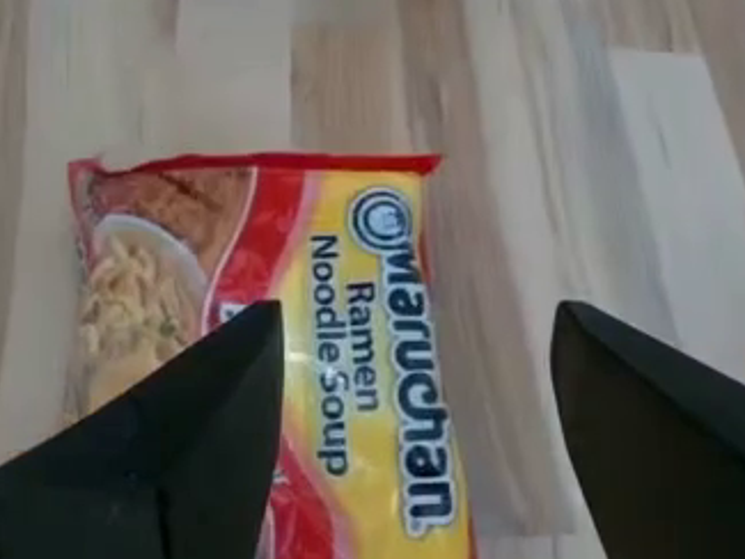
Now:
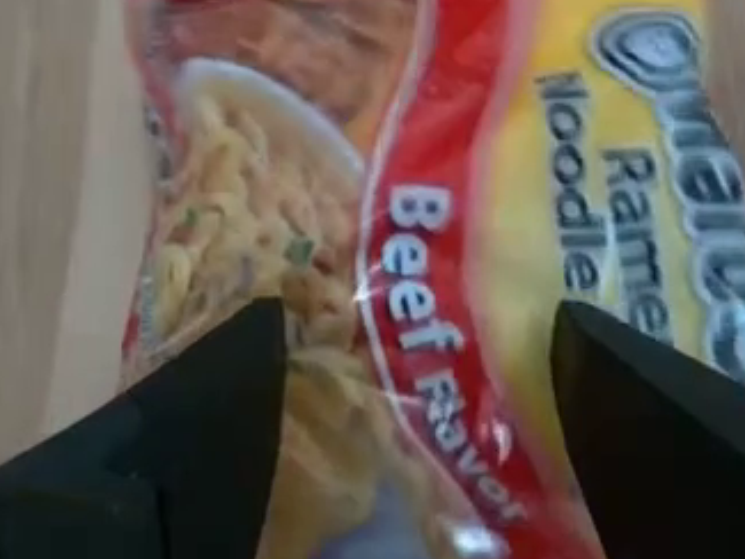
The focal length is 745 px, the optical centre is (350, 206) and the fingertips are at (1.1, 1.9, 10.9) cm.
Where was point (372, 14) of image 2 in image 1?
[220, 189]
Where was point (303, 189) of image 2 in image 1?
[174, 293]
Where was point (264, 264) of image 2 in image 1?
[146, 335]
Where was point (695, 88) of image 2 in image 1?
[406, 247]
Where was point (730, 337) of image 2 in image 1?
[406, 391]
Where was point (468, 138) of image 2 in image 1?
[269, 272]
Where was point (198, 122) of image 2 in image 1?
[111, 252]
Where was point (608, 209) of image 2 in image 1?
[348, 317]
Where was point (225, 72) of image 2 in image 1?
[130, 222]
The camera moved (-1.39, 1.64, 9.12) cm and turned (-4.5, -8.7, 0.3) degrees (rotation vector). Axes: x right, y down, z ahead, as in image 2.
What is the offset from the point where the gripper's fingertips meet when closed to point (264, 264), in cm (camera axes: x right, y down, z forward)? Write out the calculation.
Match in image 1: (146, 335)
Lens distortion: small
Corrected for the turn = (146, 335) rotated by (4.5, 8.7, -0.3) degrees = (266, 273)
Shift in y = 273 - 264 = 9 px, too small to triangulate
Depth ≈ 11.5 cm
Right of the camera = (x - centre x) × depth / focal length = (264 - 350) × 11.5 / 745 = -1.3 cm
Down from the camera = (y - centre y) × depth / focal length = (264 - 206) × 11.5 / 745 = 0.9 cm
From the fingertips = (right, down, depth) - fingertips = (-1.3, 0.9, 11.5) - (1.1, 1.9, 10.9) = (-2.4, -1.0, 0.6) cm
Between the fingers? maybe
